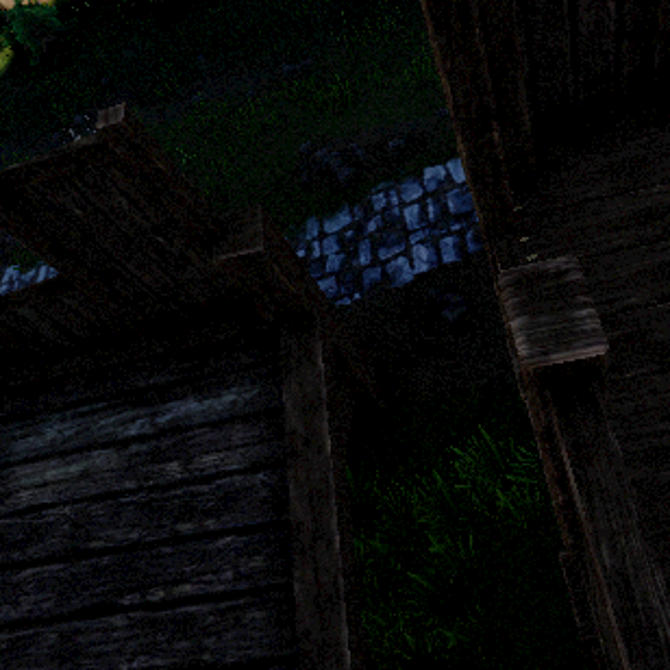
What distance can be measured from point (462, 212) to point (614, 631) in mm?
7426

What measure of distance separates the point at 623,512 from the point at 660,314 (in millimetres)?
2469

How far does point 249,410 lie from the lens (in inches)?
199

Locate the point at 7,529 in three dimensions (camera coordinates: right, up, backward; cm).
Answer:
(-236, -134, -528)

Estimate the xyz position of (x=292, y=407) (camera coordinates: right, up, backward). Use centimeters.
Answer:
(-29, -45, -487)

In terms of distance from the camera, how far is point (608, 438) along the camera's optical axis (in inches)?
42.5

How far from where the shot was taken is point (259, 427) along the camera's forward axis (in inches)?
196

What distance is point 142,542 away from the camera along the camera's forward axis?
16.2 feet

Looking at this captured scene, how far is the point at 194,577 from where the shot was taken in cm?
474

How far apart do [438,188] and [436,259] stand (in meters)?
1.00

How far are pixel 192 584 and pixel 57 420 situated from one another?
67.6 inches

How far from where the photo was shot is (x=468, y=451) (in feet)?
20.5

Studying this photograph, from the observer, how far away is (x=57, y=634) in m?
4.87

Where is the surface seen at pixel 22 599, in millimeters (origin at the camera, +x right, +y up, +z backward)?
(-2107, -1710, -5038)

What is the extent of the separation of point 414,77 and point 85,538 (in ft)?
28.9

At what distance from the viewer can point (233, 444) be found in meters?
5.00

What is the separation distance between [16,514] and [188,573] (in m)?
1.50

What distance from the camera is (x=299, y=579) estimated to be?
4.46 metres
